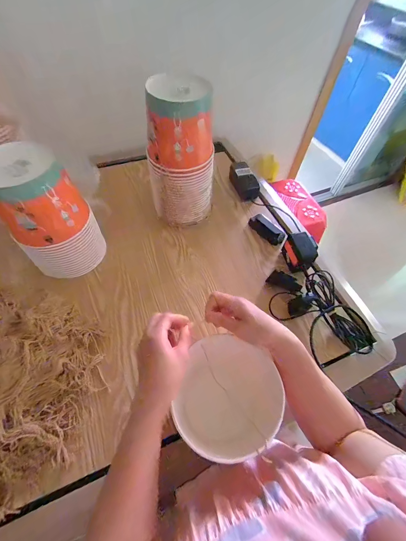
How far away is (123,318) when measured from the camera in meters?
0.540

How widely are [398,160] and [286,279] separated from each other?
7.003 ft

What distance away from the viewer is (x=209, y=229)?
70.5 cm

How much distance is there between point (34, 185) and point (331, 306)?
2.037ft

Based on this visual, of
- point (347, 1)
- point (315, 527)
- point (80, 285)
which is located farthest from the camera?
point (347, 1)

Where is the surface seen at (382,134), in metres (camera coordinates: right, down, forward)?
(1.269, -0.960, 1.730)

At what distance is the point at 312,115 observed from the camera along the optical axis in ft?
4.014

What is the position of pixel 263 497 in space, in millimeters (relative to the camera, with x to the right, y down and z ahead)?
(74, 275, 297)

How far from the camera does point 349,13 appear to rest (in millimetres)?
937

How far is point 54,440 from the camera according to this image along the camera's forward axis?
1.314ft

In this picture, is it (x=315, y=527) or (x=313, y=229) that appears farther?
(x=313, y=229)

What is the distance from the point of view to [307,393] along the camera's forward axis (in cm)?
37.0

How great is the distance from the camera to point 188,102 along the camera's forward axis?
0.467 m

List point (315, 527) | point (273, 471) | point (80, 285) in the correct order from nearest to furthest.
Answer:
point (315, 527) → point (273, 471) → point (80, 285)

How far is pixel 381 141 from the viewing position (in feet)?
5.676

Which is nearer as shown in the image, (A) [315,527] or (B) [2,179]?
(A) [315,527]

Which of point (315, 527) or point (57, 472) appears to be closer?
point (315, 527)

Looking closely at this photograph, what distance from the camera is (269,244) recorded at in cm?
67.1

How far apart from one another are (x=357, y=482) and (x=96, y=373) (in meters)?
0.426

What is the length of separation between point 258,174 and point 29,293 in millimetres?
1181

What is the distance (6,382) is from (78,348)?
4.50 inches

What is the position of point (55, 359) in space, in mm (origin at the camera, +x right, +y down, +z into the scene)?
(-272, 164, 450)

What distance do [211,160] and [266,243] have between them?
0.261 meters
